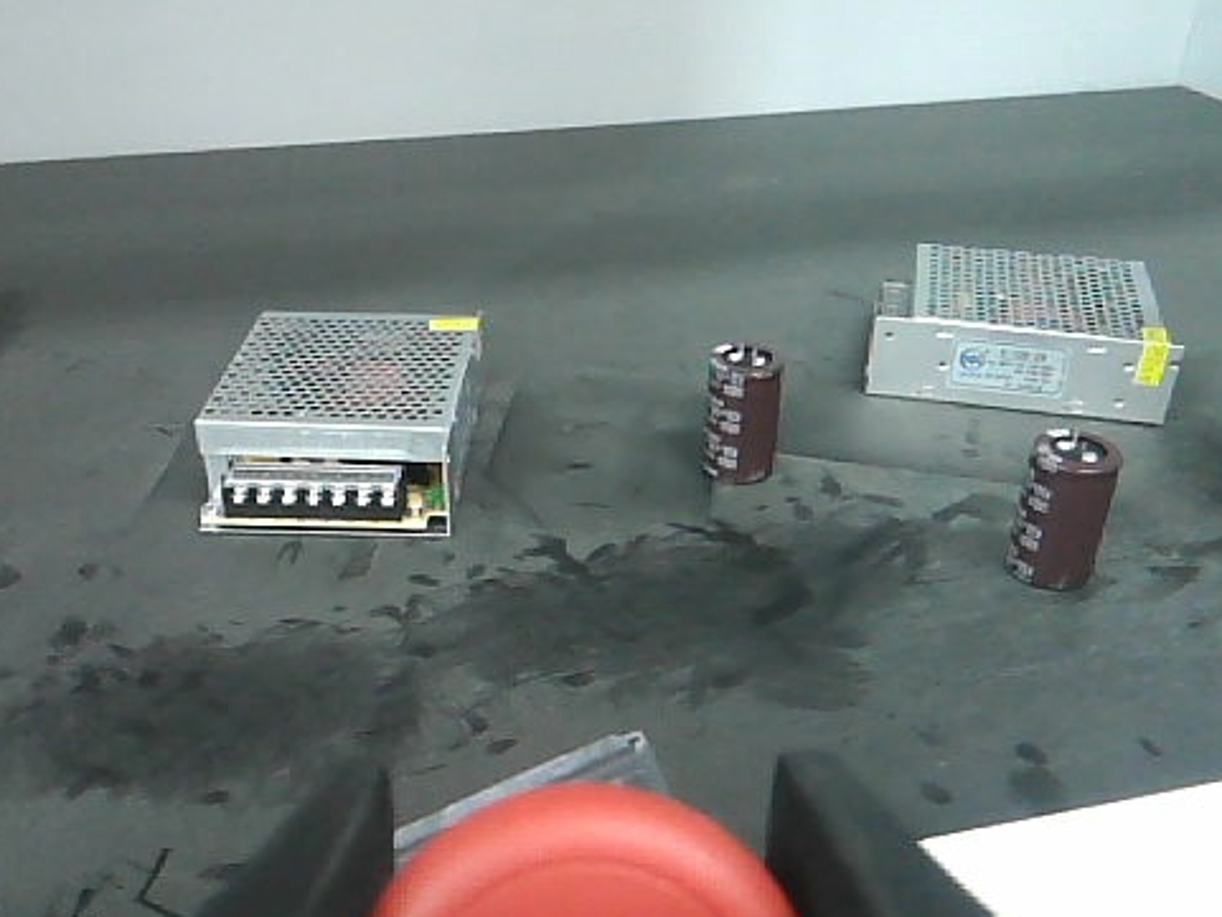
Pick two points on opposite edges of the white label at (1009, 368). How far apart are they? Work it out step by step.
Real size ≈ 4.8 cm
Opposite edges: (955, 361), (1065, 376)
Size in pixels = √((1065 − 955)² + (376 − 361)²) = 111 px
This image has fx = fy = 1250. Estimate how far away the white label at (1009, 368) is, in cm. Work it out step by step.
Depth = focal length × real size ÷ size in pixels = 1250 × 4.8 ÷ 111 = 54.1 cm
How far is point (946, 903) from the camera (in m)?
0.09
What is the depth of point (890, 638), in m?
0.43
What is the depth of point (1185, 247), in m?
0.75
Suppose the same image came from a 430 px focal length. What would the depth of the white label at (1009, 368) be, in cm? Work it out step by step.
Depth = focal length × real size ÷ size in pixels = 430 × 4.8 ÷ 111 = 18.6 cm
